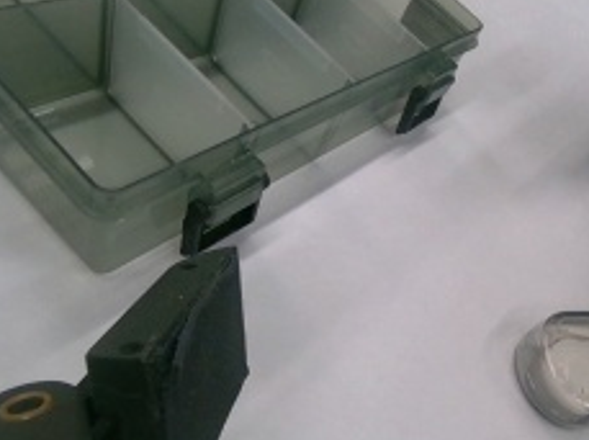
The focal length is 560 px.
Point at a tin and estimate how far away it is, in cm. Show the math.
Position in the image: (564, 369)
Endpoints: (558, 315), (585, 422)
Size in the image = sqrt((585 - 558)**2 + (422 - 315)**2) = 110 px
Physical size ~ 3.9 cm
Distance from the camera = focal length * physical size / size in the image = 560 * 3.9 / 110 = 19.9 cm
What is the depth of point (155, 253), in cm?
17.3
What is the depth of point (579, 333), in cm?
20.7
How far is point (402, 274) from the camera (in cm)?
21.0
